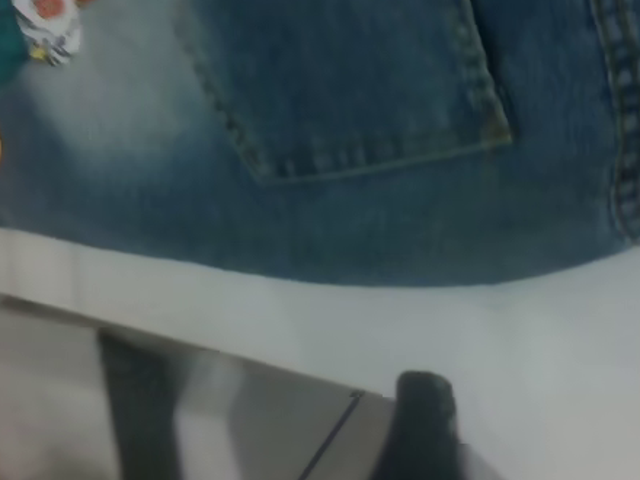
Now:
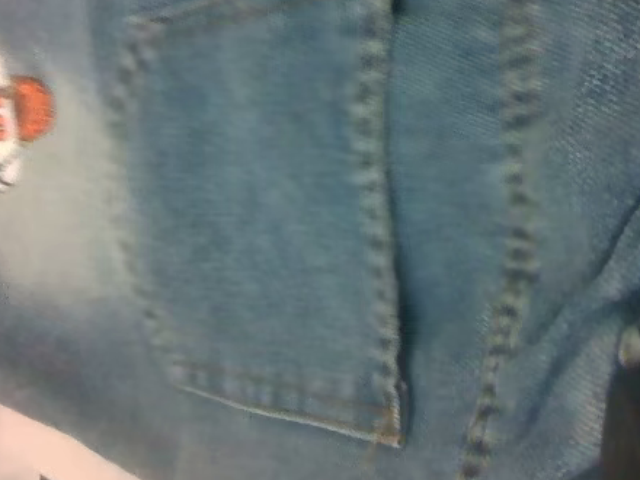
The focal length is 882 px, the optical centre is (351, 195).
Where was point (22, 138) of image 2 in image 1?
[81, 4]
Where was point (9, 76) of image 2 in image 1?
out of view
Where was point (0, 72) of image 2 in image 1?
out of view
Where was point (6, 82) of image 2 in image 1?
out of view
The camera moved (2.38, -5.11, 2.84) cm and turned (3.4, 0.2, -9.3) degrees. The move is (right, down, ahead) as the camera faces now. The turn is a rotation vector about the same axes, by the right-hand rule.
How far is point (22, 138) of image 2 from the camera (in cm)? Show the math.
Same point in image 1: (81, 4)
Lens distortion: small
Without the rotation = (81, 4) rotated by (-3.4, -0.2, 9.3) degrees = (111, 17)
Shift in y = 17 - 138 = -121 px
Pixels from centre = 17 - 195 = -178 px
Depth = (focal length × move down - pixels from centre × move ahead) / shift = (882 × (-5.11) - (-178) × 2.84) / (-121) = (-4507.02 - (-505.52)) / (-121) = -4001.5 / (-121) = 33.1 cm
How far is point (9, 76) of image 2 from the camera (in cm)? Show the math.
Same point in image 1: out of view, so can't triangulate
Depth ≈ 33.1 cm
